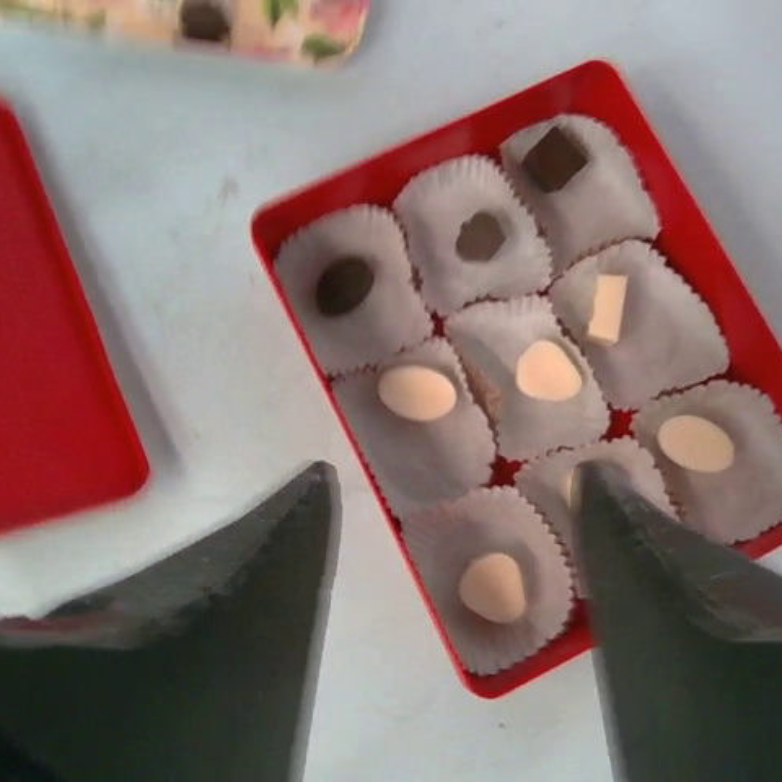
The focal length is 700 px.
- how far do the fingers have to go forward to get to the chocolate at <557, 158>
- 257 mm in the pointing direction.
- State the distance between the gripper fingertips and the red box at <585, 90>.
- Roughly 294 mm.
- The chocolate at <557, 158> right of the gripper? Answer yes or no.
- yes
